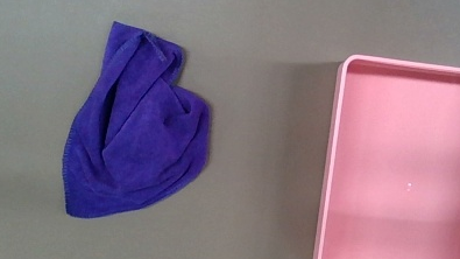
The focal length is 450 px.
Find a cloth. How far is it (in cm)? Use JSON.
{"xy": [138, 144], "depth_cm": 54.1}
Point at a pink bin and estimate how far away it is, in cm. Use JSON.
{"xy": [440, 149], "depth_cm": 58.2}
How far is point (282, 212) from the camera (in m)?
0.592
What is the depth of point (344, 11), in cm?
54.9
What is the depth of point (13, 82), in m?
0.551
